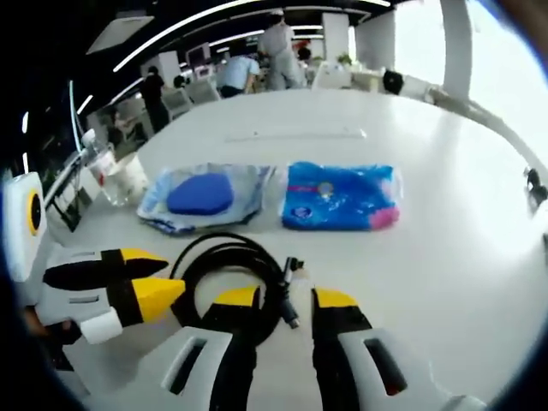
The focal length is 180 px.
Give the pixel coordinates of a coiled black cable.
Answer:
(229, 272)

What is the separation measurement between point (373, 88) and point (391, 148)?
3.718 metres

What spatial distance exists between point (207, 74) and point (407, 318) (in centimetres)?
366.8

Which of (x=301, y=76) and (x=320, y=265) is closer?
(x=320, y=265)

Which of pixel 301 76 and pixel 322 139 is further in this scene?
pixel 301 76

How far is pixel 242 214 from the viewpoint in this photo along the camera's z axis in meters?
0.194

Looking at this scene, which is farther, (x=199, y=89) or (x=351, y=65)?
(x=351, y=65)

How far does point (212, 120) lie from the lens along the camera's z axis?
1.737 ft

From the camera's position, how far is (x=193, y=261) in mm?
164

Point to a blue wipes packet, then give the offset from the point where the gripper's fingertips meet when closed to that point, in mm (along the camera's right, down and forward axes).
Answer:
(341,195), offset (57, -70, 74)

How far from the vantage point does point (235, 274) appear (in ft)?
0.532

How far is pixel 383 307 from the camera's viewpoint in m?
0.122

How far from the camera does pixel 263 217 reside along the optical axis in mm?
208

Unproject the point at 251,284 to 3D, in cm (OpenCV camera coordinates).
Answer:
(-2.8, 6.9, 15.4)

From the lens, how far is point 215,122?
0.501 metres

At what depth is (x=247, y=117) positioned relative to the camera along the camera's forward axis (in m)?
0.482

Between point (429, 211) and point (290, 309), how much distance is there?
0.691 feet

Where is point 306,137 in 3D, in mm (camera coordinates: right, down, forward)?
(49, -143, 342)

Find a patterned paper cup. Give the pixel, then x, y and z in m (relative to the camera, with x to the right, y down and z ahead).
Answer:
(128, 175), at (-0.254, -0.054, 0.216)

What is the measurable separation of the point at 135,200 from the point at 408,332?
42.1 centimetres
